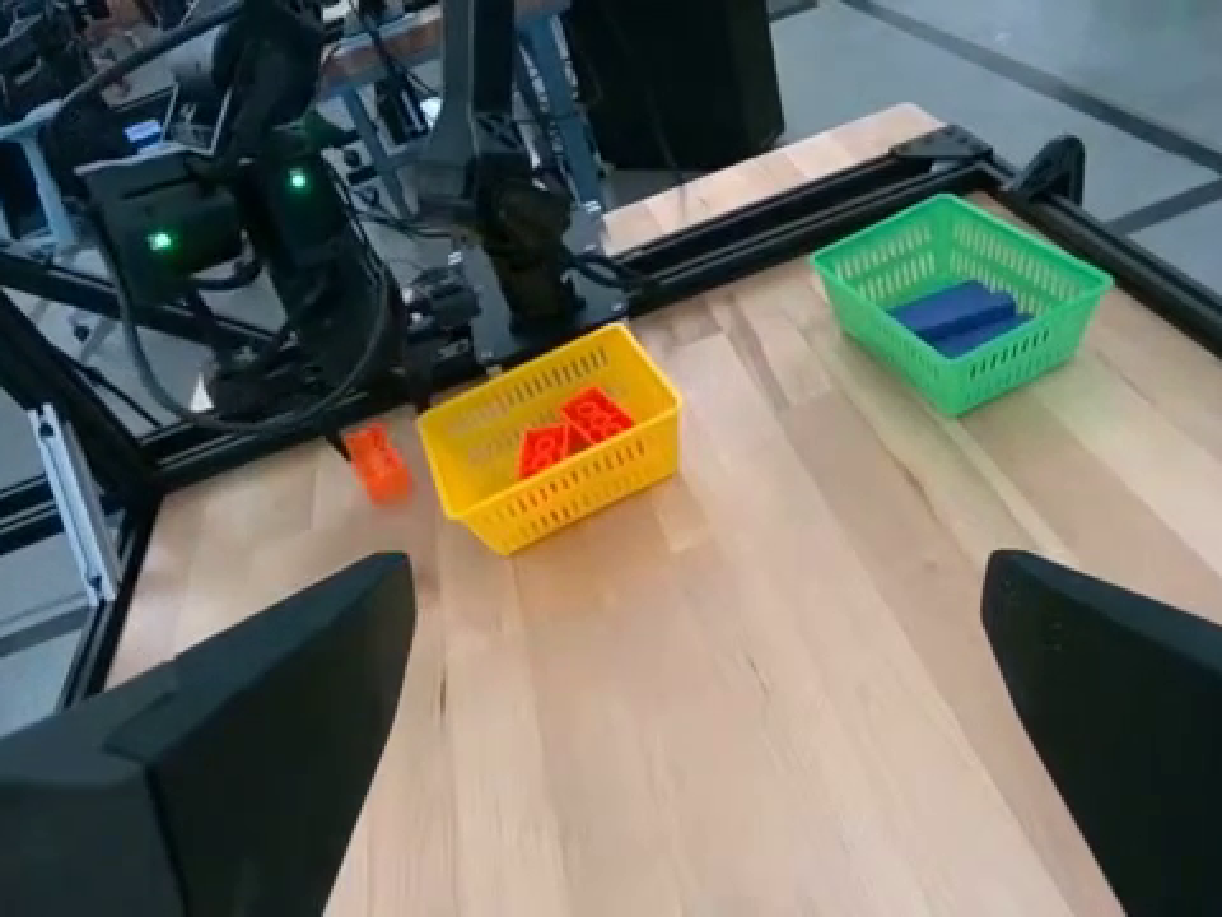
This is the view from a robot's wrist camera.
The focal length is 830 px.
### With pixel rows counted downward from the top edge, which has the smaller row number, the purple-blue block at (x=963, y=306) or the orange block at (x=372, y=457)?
the purple-blue block

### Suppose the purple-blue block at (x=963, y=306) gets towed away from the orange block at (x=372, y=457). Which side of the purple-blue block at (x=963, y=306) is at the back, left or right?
left

